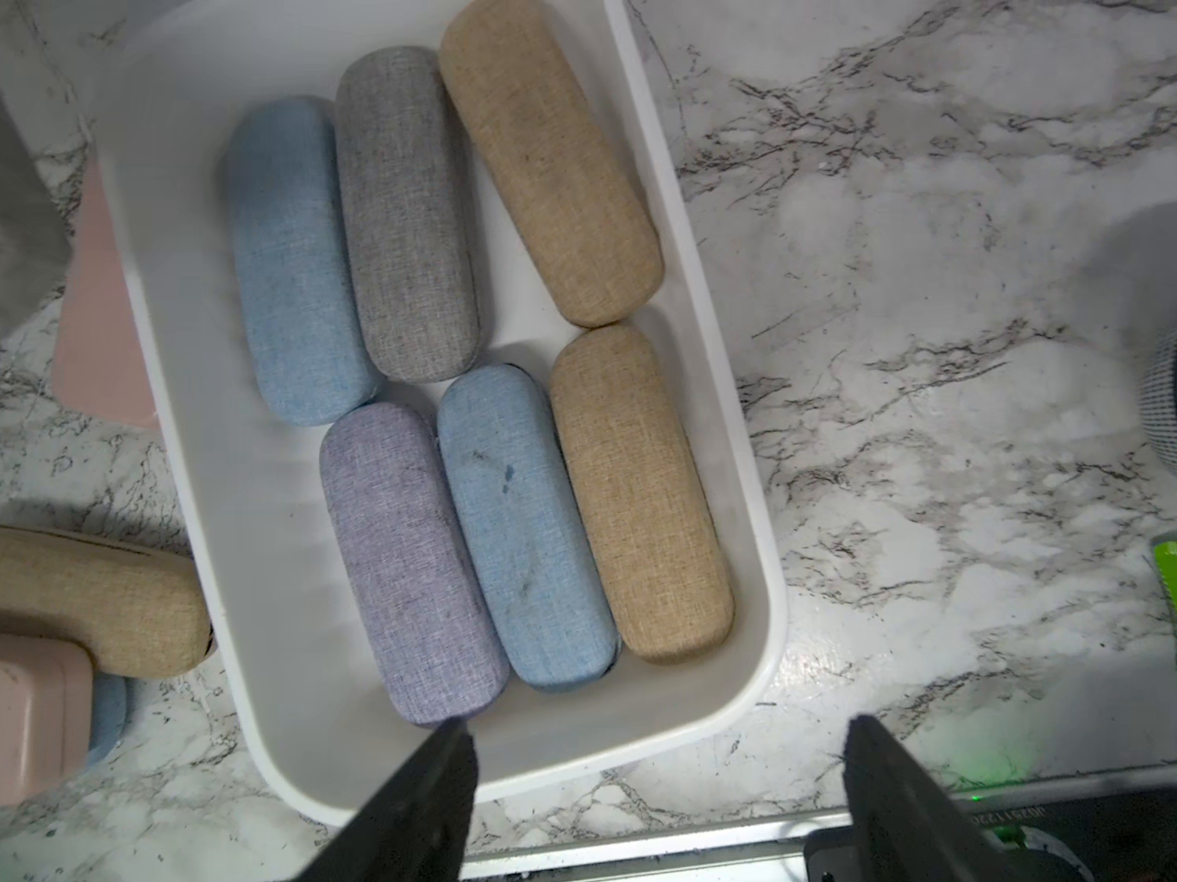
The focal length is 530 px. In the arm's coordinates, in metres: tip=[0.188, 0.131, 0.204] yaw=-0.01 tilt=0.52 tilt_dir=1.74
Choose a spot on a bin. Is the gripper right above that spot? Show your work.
Bin: at (252, 530)
Spot straight below the gripper: (700, 590)
Error right in the picture ≈ -0.219 m
Error up in the picture ≈ 0.025 m
Picture right, in the arm's axes = (cos(yaw), sin(yaw)) = (cos(-0.01), sin(-0.01)) = (1.000, -0.010)
Picture up, in the arm's axes = (-sin(yaw), cos(yaw)) = (0.010, 1.000)
Move = error right · picture right + error up · picture up = -0.219 · (1.000, -0.010) + 0.025 · (0.010, 1.000) = (-0.219, 0.027) m
Target = tip + move = (0.188, 0.131) + (-0.219, 0.027) = (-0.031, 0.158) m
Length of the move = √((-0.219)² + 0.027²) = 0.221 m
Lined up (within 0.02 m)? 0.221 ≥ 0.02, so no
